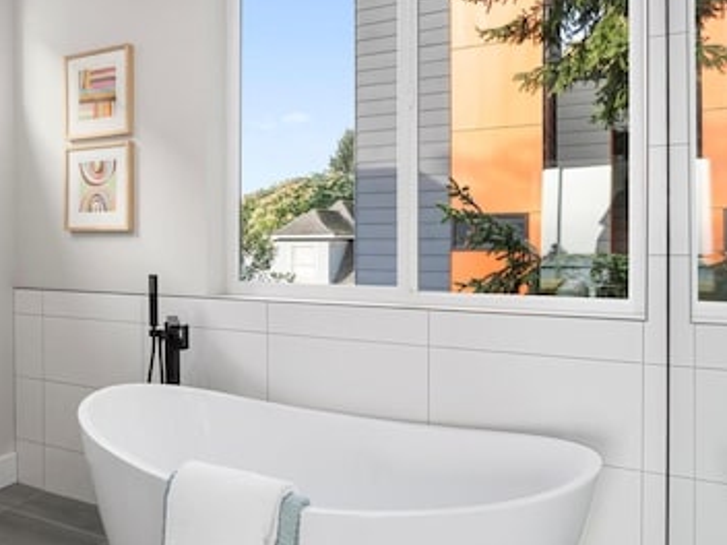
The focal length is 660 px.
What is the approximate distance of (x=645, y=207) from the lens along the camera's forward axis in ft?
7.25

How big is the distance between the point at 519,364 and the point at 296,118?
1.34 meters

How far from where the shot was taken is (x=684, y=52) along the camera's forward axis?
6.33 ft

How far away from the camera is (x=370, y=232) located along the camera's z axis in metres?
2.62

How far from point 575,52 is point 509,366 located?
109 centimetres

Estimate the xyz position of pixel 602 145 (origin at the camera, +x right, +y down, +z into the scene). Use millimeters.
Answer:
(777, -423, 2301)

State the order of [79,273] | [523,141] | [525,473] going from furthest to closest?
[79,273] → [523,141] → [525,473]

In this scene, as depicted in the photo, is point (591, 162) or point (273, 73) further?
point (273, 73)

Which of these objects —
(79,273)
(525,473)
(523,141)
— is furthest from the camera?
(79,273)

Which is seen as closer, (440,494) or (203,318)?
(440,494)

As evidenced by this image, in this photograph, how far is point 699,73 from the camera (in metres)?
1.75

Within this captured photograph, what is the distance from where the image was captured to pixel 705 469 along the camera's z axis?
5.46 feet

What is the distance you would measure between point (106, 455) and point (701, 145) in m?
1.71

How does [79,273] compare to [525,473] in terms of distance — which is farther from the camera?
[79,273]

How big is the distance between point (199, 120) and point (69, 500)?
5.99 feet

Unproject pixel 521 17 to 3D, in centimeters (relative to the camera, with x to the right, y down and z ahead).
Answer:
(54, -90, 239)

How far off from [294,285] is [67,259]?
113 cm

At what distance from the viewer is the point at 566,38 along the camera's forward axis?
235cm

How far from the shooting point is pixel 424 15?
99.5 inches

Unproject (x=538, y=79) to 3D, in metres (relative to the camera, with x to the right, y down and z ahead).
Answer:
(0.59, -0.67, 2.37)

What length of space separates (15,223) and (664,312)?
9.16ft

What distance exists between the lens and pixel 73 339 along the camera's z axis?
2889mm

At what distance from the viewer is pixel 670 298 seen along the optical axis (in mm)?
2054
